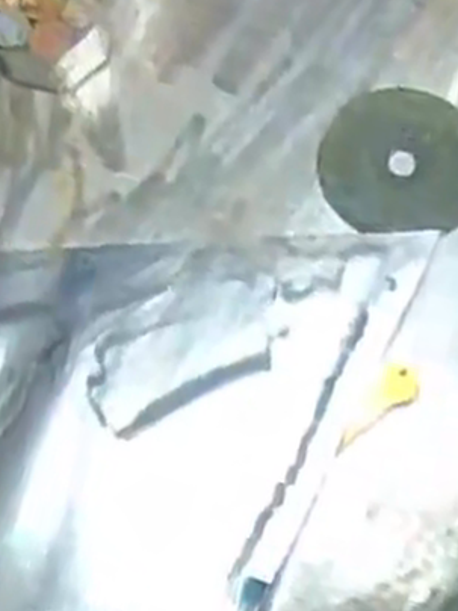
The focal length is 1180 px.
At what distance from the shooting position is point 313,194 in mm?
706

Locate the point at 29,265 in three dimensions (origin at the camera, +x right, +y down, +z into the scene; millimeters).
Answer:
(-106, -21, 621)

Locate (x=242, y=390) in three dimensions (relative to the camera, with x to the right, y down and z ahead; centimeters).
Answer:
(0.7, 4.3, 60.6)

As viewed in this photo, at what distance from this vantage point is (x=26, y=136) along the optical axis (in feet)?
2.348

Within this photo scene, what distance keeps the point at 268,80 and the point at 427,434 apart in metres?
0.237

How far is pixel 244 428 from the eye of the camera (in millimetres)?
599

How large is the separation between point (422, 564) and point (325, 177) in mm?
228

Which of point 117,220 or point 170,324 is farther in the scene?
point 117,220

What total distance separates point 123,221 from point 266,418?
0.545 ft

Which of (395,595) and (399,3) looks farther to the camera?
(399,3)

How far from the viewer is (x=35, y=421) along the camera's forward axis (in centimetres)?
59.7

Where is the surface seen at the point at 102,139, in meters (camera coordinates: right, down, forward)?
(-0.078, -0.101, 0.717)

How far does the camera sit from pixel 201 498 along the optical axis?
0.590m

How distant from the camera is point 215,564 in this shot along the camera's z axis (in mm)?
581

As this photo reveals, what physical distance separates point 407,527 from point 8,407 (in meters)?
0.226

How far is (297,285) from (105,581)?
179mm

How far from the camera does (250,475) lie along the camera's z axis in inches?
23.25

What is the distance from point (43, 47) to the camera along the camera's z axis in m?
0.696

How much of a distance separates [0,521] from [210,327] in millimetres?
144

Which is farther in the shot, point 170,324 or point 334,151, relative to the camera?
point 334,151

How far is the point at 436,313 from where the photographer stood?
67.4 centimetres
